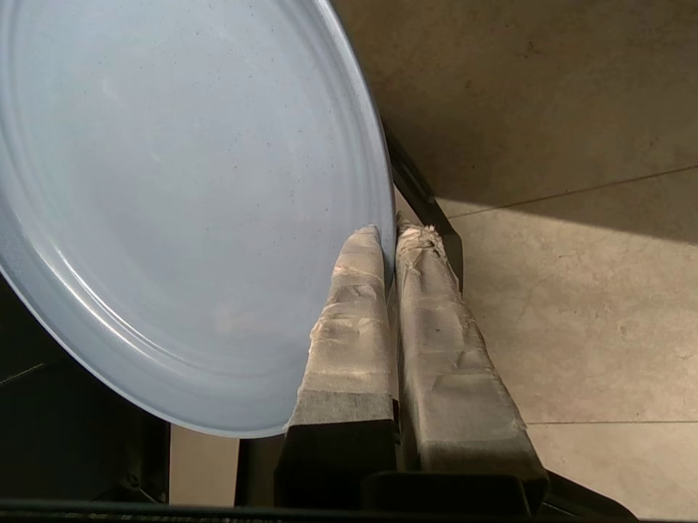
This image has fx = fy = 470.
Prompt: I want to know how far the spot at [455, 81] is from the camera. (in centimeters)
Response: 60.0 centimeters.

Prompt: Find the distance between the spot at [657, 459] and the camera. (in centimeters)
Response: 65.7 centimeters.

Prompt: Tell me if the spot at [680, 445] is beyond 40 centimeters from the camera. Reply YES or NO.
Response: YES.

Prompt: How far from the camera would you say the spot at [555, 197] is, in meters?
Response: 0.597 meters.

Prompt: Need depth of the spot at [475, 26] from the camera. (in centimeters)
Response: 57.0 centimeters.

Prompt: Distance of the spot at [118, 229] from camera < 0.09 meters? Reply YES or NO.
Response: NO.

